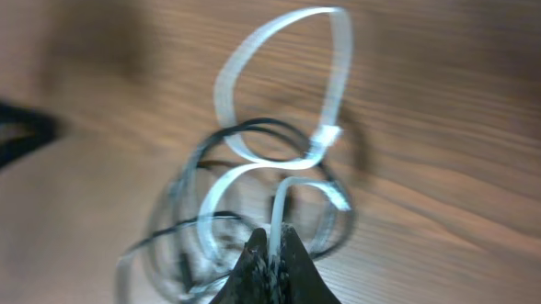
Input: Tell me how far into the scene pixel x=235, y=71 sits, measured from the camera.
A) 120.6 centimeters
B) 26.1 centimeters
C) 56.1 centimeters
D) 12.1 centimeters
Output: B
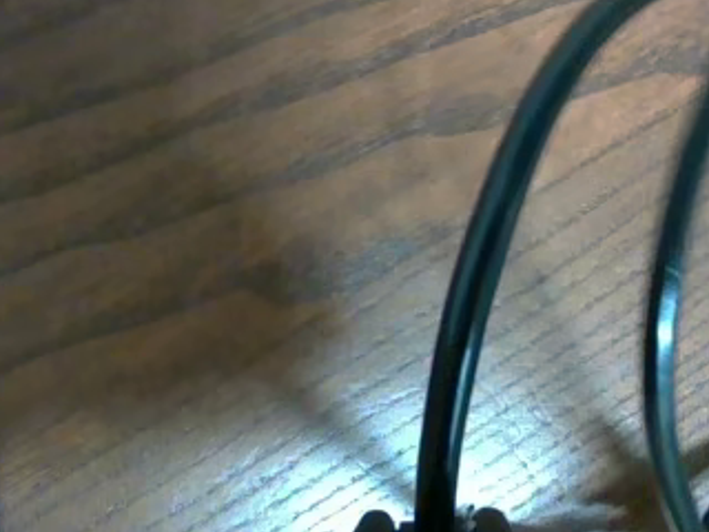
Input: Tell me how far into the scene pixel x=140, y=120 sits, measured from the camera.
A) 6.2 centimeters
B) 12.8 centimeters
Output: B
